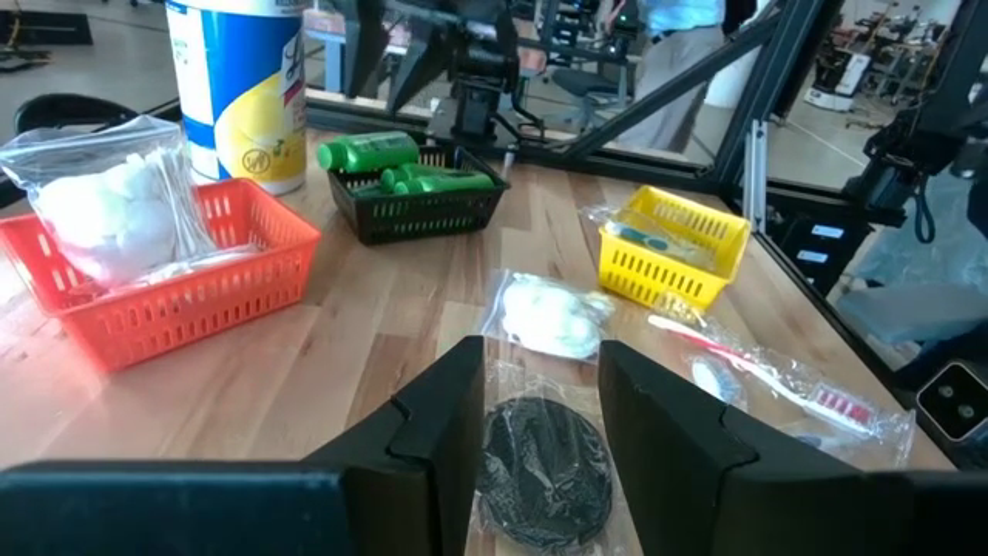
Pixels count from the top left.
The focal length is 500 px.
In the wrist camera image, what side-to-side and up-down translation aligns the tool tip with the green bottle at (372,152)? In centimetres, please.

left by 12.4 centimeters and up by 1.2 centimeters

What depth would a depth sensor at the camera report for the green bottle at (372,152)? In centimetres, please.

45.1 centimeters

